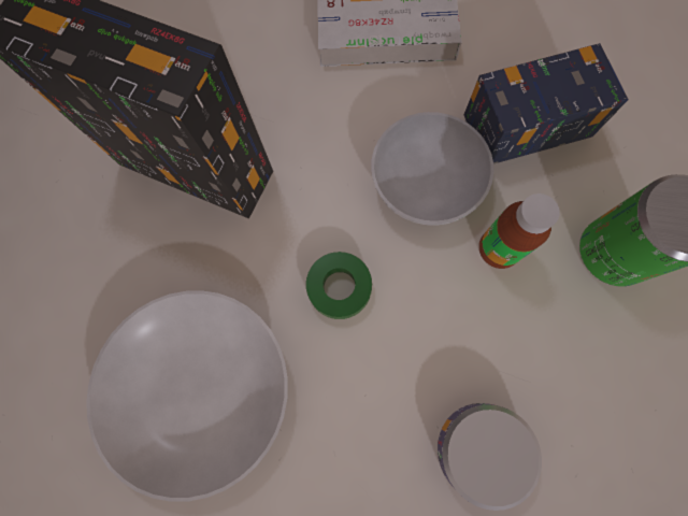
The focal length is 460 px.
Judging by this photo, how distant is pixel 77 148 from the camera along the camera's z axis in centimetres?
52.0

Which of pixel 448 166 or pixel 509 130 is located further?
pixel 448 166

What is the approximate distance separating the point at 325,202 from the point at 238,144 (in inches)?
4.99

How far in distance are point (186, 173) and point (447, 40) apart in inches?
12.48

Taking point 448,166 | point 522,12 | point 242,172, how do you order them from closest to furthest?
1. point 242,172
2. point 448,166
3. point 522,12

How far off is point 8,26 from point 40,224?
236 mm

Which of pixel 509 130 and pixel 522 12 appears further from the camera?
pixel 522 12

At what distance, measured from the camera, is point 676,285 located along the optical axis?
1.510ft

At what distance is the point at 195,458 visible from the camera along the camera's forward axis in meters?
0.425

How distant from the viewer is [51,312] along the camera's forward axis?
1.552ft

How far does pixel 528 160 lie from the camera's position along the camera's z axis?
19.65 inches

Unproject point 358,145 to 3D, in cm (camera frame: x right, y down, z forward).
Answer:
(1.6, -12.5, 51.0)

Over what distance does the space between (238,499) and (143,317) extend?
191 mm

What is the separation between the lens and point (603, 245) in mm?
423

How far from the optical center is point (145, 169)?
47.8 centimetres

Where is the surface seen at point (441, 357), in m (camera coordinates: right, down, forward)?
(0.095, 0.097, 0.450)

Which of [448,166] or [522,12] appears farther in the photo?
[522,12]

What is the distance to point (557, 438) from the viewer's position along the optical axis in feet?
1.404

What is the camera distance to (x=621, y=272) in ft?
1.387

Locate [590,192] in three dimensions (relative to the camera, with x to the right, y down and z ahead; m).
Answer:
(0.262, -0.069, 0.488)

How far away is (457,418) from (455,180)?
24.2cm

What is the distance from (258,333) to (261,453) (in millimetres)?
105

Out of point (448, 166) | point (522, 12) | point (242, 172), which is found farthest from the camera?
point (522, 12)
